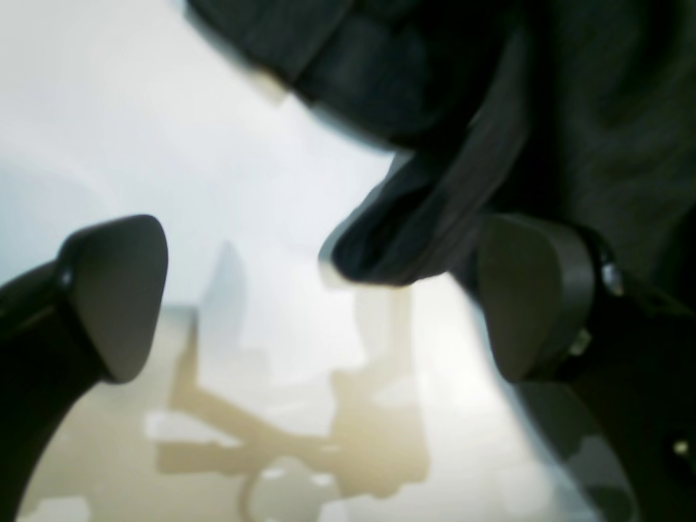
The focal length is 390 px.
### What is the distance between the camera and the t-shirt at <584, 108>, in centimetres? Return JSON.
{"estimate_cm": 16.0}

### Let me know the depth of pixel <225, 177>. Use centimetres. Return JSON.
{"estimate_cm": 14.5}

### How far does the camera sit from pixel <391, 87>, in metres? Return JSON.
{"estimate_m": 0.155}

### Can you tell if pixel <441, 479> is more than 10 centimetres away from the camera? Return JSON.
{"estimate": true}

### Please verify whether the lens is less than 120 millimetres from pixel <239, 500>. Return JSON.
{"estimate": false}

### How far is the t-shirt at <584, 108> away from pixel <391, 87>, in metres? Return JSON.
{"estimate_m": 0.077}

